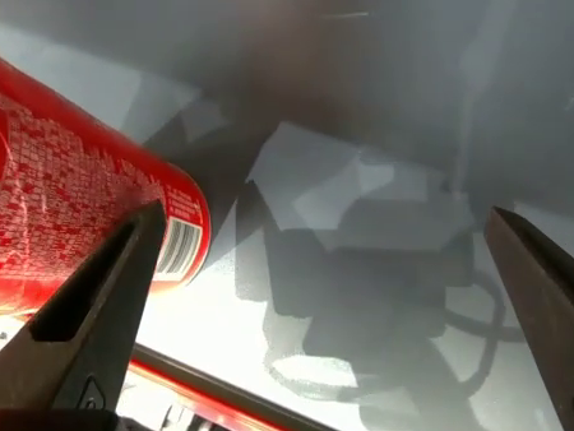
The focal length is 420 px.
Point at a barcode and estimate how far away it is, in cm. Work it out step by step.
Position in the image: (181, 240)
Endpoints: (172, 279), (186, 222)
Size in the image = sqrt((186 - 172)^2 + (279 - 222)^2) = 59 px
Physical size: about 2.4 cm
Depth = focal length * physical size / size in the image = 420 * 2.4 / 59 = 17.1 cm
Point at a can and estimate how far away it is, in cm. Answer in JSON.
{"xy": [21, 179], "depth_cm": 8.6}
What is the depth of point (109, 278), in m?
0.088
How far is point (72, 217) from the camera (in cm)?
10.2
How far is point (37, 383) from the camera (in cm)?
6.7
